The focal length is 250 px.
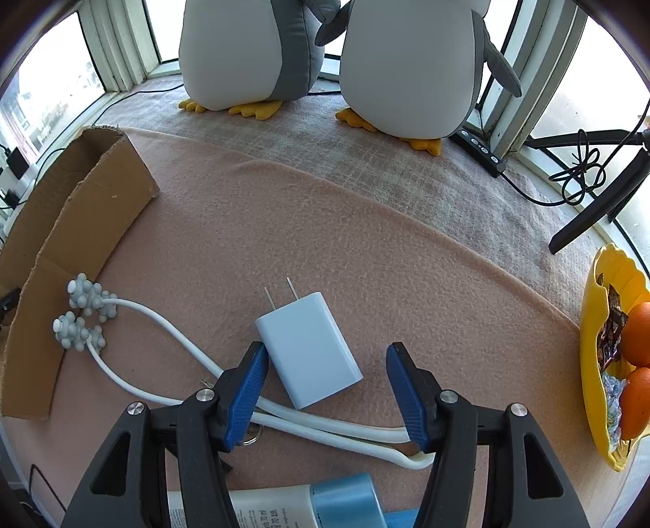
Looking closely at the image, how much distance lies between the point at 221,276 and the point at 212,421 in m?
0.097

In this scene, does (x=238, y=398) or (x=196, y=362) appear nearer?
(x=238, y=398)

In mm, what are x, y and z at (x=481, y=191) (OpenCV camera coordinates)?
(138, -82, 182)

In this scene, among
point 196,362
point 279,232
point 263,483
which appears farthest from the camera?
point 279,232

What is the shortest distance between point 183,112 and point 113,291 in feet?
0.793

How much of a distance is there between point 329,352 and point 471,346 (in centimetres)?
9.1

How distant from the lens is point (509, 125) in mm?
164

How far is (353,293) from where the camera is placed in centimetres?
14.2

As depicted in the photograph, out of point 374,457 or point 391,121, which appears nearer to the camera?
point 374,457

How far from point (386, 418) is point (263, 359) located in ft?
0.236

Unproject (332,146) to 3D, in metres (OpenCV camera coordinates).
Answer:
(0.005, -0.117, 0.193)

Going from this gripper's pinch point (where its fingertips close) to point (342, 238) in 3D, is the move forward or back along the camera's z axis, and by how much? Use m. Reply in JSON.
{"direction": "forward", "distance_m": 0.026}

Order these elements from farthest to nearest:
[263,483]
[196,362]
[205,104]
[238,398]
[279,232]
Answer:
[205,104]
[279,232]
[196,362]
[263,483]
[238,398]

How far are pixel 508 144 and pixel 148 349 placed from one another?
1.189 feet

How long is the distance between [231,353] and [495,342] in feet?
0.529

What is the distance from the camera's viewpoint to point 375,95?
16.4cm

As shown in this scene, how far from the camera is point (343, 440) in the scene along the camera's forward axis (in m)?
0.103

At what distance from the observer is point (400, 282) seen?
14.6cm

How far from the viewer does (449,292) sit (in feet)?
0.473

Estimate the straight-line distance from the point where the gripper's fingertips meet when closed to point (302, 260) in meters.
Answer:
0.056

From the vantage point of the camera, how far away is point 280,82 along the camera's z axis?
0.596ft

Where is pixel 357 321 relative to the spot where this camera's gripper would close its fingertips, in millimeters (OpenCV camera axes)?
(16, -15, 7)

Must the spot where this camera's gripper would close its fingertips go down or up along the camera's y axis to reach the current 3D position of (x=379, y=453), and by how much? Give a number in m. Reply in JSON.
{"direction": "down", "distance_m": 0.046}

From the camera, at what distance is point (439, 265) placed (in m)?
0.151

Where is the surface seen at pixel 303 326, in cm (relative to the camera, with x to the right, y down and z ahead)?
(-1.0, 2.0, 11.2)

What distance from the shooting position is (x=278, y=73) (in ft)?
0.564

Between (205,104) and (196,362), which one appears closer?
(196,362)
